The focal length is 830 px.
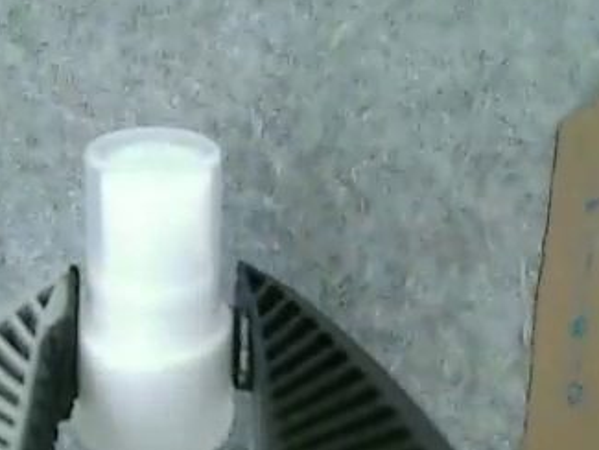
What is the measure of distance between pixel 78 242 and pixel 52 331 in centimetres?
14.4

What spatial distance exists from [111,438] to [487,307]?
19.6cm

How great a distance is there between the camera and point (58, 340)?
116 millimetres

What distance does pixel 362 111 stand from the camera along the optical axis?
1.001ft

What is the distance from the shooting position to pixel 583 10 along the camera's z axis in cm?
35.7

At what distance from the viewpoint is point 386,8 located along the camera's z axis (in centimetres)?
32.4

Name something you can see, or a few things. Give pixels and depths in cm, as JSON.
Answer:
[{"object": "cardboard box", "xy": [596, 310], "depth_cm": 29.9}]

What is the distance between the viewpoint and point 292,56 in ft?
0.988

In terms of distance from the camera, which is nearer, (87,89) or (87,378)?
(87,378)

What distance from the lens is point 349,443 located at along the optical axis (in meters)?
0.098

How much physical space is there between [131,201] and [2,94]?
0.167 metres

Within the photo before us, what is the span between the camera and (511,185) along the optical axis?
0.320 m

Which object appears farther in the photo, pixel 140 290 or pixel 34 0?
pixel 34 0

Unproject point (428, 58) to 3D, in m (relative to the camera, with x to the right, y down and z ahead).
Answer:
(0.048, -0.063, 0.324)

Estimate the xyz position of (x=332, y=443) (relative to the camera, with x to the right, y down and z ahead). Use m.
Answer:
(0.004, 0.025, 0.098)

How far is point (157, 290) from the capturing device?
0.391 ft
